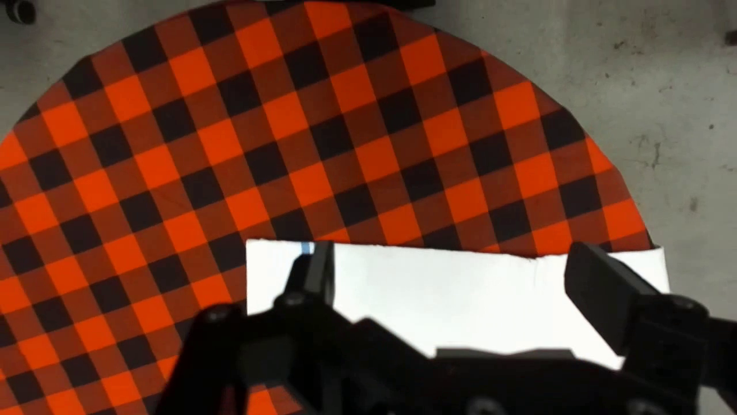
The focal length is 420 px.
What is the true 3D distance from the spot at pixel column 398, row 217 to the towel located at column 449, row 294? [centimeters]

10.9 cm.

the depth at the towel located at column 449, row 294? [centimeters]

49.5 cm.

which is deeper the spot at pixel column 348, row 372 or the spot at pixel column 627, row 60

The spot at pixel column 627, row 60.

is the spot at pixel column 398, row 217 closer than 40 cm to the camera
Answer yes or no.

No.

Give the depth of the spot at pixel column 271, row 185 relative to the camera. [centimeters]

48.3 cm.

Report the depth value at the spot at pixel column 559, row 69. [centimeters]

113.4 cm.

